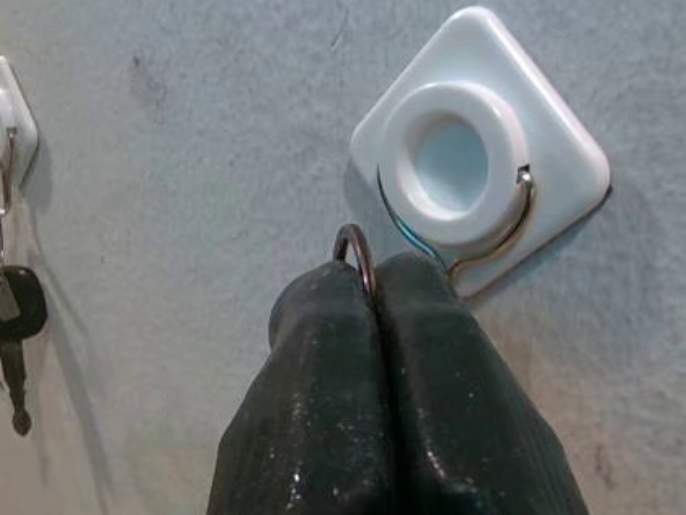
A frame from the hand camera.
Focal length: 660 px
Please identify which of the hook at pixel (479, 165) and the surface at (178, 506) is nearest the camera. hook at pixel (479, 165)
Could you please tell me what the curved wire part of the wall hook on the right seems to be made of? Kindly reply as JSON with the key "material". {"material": "metal"}
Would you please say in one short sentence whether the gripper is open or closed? The gripper is closed.
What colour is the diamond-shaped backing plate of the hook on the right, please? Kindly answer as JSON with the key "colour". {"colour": "white"}
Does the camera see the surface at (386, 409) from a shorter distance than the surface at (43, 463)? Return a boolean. true
